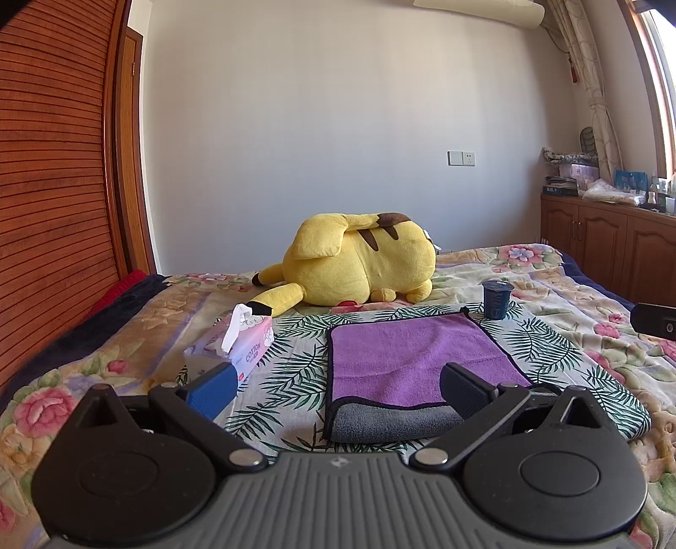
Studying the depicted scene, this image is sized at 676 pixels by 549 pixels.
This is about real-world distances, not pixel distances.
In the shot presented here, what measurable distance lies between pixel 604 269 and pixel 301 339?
4.801 feet

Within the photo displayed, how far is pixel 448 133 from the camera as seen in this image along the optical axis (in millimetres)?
1487

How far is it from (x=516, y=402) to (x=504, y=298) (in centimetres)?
52.2

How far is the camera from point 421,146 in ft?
4.969

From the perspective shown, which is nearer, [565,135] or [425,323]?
[425,323]

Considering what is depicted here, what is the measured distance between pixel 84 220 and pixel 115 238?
13.5 centimetres

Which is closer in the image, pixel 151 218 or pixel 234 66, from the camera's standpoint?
pixel 234 66

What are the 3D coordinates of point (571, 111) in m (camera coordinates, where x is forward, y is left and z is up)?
(1.380, -1.515, 1.190)

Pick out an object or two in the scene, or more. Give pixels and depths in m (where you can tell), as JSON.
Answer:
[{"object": "wooden wardrobe", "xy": [51, 190]}, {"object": "yellow plush toy", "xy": [359, 264], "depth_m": 0.710}, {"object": "tissue box", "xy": [237, 349], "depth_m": 0.406}, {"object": "purple towel", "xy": [406, 355], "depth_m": 0.455}, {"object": "dark blue cup", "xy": [497, 299], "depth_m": 0.536}]

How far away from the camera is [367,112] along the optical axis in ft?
4.764

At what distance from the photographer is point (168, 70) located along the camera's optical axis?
4.268 ft

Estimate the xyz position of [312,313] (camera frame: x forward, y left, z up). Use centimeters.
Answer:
(67.7, 6.1, -4.4)

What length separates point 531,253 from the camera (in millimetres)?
941

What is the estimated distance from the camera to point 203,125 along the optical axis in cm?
143.9

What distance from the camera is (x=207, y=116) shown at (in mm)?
1425

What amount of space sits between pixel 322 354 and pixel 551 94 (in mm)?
2114

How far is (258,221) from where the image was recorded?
1635 mm

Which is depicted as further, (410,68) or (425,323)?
(410,68)
